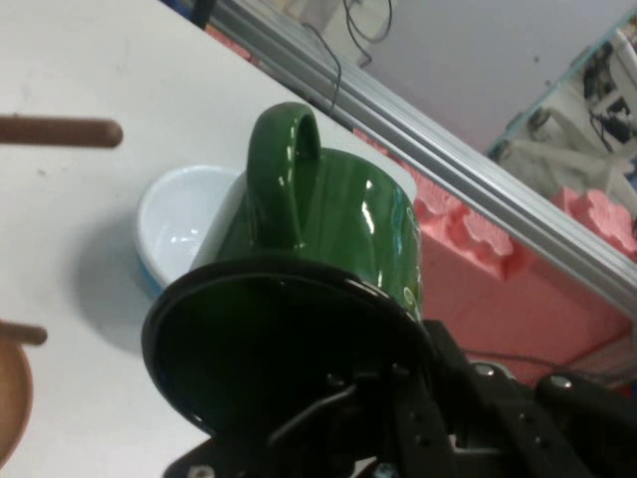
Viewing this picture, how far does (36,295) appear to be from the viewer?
1.514ft

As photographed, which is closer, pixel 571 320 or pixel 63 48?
pixel 63 48

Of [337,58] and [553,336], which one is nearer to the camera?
[337,58]

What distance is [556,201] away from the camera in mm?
1188

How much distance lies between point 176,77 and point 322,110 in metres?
0.309

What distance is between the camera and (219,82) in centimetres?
70.5

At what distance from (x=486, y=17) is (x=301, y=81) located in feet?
1.101

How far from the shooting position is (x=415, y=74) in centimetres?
109.8

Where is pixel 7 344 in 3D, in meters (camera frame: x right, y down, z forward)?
(-0.214, 0.073, 0.417)

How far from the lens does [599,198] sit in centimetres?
120.4

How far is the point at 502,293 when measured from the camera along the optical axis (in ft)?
3.892

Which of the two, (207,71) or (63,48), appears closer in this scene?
(63,48)

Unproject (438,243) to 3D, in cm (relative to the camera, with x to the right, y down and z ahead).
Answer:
(22.6, 1.0, 114.2)

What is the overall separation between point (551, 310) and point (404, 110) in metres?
0.520

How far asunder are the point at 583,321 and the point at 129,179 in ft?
3.100

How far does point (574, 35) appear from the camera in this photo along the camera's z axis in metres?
0.986

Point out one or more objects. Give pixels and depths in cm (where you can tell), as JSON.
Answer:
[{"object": "bowl", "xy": [179, 224], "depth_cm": 53.7}, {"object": "stand", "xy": [60, 131], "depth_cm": 18.0}, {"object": "green mug", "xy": [318, 298]}]

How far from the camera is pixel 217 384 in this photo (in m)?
0.187
